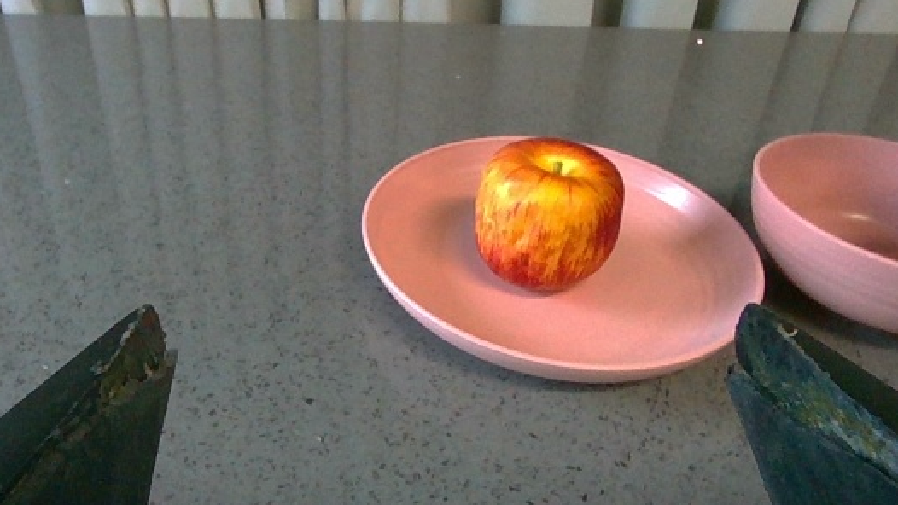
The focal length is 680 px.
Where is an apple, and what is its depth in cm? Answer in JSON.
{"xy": [550, 197], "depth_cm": 29.8}
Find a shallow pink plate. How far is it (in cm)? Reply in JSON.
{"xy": [671, 290], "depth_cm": 33.5}
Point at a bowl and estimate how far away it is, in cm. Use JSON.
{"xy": [839, 197], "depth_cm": 38.1}
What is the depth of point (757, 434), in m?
0.092
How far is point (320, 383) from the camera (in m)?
0.286
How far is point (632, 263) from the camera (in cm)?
35.4
